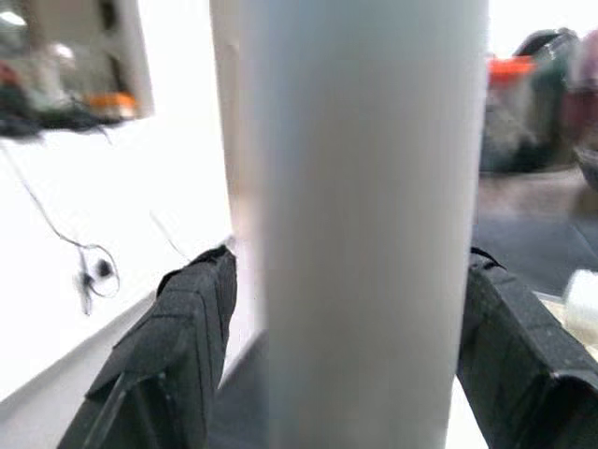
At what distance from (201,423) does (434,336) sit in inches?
1.90

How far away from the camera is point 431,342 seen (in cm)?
7.4

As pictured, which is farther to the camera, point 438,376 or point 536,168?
point 536,168

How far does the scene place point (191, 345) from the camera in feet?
0.215

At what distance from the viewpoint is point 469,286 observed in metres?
0.076

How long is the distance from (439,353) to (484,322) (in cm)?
1.1

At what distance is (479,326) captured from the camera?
0.074m

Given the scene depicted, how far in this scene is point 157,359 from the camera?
0.061 metres

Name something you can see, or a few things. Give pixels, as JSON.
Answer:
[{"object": "leg", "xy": [363, 224]}]

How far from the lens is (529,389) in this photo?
0.062 m

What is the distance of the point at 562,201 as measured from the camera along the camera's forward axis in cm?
84.8

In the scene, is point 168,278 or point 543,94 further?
point 543,94

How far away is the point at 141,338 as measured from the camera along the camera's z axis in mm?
65

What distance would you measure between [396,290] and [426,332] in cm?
1.3

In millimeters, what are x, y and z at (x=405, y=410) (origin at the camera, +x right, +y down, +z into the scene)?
(22, 38, 75)

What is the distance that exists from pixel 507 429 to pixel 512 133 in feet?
3.211

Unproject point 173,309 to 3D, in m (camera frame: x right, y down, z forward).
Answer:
(-0.023, 0.017, 0.070)

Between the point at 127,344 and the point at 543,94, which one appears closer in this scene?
the point at 127,344
